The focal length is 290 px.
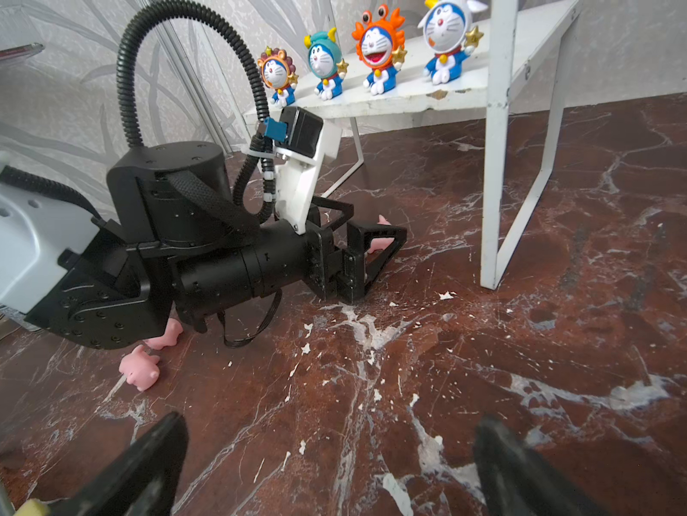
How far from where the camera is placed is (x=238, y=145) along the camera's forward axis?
880 mm

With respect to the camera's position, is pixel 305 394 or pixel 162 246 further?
pixel 305 394

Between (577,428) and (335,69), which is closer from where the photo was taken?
(577,428)

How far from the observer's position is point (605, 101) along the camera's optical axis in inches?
19.12

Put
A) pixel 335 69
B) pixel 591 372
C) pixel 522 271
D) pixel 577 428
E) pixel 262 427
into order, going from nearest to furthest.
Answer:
pixel 577 428, pixel 591 372, pixel 262 427, pixel 335 69, pixel 522 271

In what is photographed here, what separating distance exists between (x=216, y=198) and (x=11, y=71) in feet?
2.31

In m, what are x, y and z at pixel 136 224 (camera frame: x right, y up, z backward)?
(-0.137, 0.020, -0.183)

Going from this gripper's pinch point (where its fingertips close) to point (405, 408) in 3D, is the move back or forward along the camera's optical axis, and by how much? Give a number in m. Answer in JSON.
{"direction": "forward", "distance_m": 0.128}

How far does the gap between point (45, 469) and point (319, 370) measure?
0.28m

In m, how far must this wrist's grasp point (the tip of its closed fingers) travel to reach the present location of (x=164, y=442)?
0.05

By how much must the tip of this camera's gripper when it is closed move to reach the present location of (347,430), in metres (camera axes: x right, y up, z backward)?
(0.009, -0.071, -0.127)

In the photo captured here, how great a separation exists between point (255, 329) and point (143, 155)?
0.648ft

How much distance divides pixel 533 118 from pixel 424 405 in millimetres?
470

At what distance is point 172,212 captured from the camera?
180mm

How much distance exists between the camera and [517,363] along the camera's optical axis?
0.23m

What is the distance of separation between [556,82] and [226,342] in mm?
437

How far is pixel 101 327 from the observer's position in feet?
0.64

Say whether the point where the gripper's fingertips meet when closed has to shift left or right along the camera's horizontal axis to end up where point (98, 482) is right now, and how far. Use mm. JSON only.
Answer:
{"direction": "left", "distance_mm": 49}

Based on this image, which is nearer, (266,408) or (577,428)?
(577,428)

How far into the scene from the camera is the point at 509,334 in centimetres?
24.2

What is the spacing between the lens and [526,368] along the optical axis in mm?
221

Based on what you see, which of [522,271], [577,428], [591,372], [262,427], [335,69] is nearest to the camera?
[577,428]

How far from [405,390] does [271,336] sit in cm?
14.8

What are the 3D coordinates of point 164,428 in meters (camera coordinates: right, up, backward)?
(-0.052, -0.046, -0.081)

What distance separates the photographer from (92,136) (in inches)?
24.49

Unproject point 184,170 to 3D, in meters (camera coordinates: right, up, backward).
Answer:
(-0.096, 0.049, -0.168)

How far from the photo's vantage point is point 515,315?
25.3 centimetres
